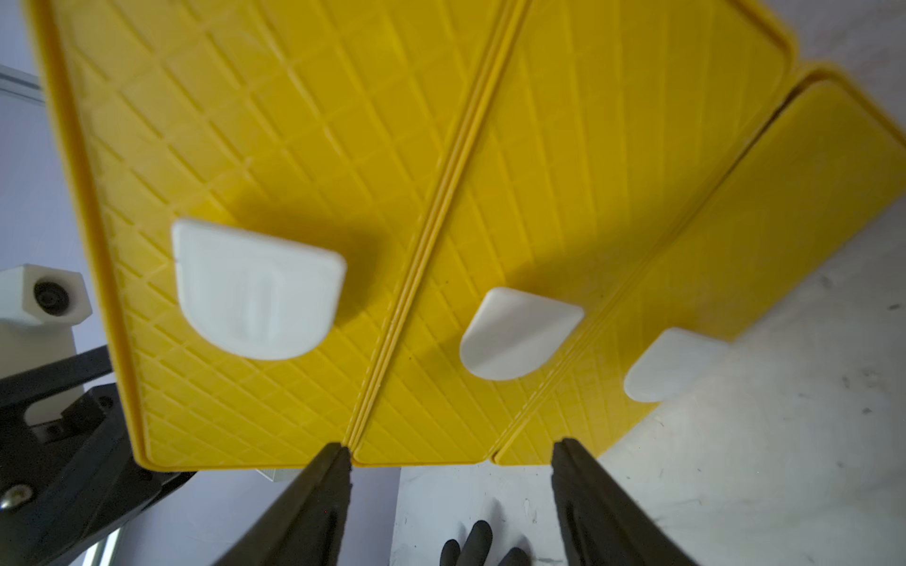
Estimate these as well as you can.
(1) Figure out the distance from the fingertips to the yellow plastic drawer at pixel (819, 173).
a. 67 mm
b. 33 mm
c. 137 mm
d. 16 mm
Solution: c
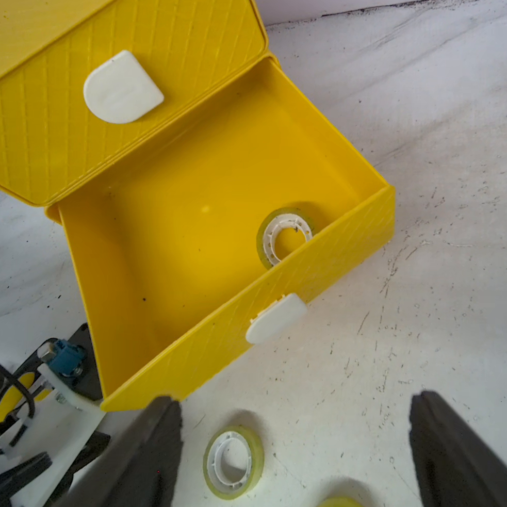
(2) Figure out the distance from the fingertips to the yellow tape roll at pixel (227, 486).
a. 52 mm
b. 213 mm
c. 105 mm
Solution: b
